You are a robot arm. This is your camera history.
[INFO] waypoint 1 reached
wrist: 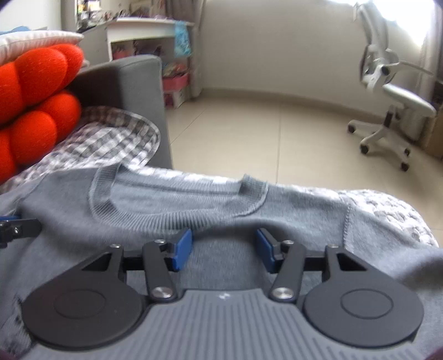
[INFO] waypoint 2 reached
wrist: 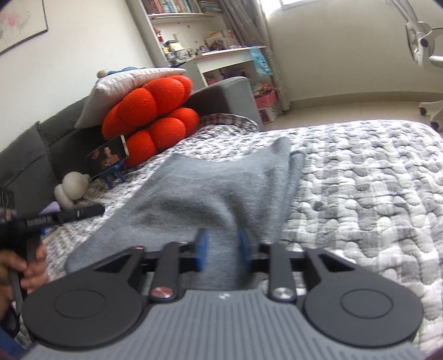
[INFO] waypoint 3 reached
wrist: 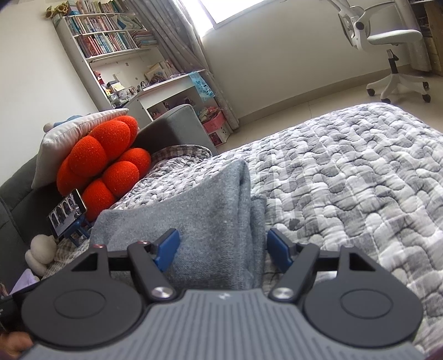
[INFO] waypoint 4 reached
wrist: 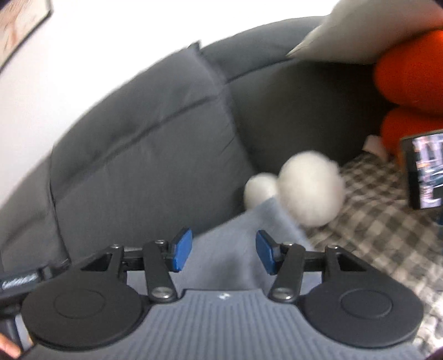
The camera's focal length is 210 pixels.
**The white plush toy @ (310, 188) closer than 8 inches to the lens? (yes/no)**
no

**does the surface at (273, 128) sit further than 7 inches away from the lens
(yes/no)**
yes

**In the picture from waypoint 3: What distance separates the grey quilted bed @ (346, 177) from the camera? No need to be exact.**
6 inches

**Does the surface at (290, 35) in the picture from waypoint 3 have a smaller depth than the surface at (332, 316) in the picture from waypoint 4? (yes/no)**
no

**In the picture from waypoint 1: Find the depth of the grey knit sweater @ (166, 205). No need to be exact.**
7 inches

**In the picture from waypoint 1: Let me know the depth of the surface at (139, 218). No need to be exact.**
7 inches

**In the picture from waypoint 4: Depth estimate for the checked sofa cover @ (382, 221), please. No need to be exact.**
8 inches

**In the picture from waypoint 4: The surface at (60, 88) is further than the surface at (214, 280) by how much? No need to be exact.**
12 inches

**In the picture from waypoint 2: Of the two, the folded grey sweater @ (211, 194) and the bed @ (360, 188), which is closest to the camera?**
the bed

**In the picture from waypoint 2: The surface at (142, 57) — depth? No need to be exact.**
47 inches

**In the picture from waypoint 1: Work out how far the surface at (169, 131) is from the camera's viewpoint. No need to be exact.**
51 inches

